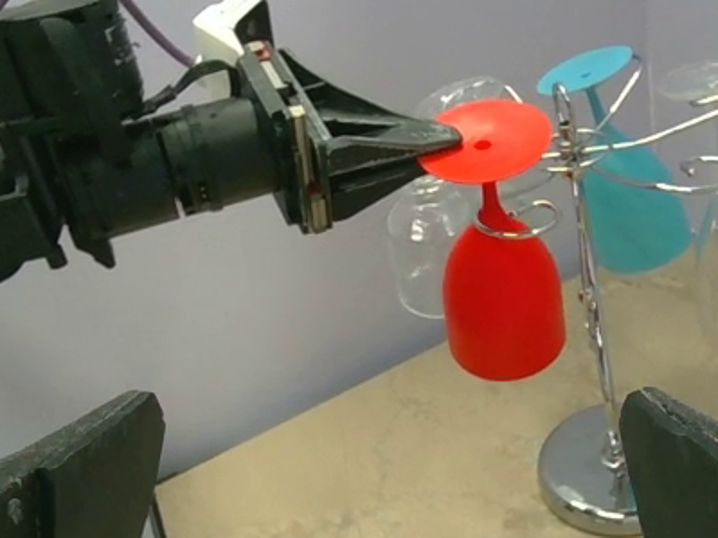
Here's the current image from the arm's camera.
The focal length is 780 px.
Estimate how far from the lens point (153, 412) is.
=> 0.144 m
Depth reading at point (641, 331)?
=> 0.843 m
Which is at less depth: point (396, 186) or point (355, 497)?
=> Point (396, 186)
Which sits in front relative to the camera, point (664, 328) or point (508, 137)?
=> Point (508, 137)
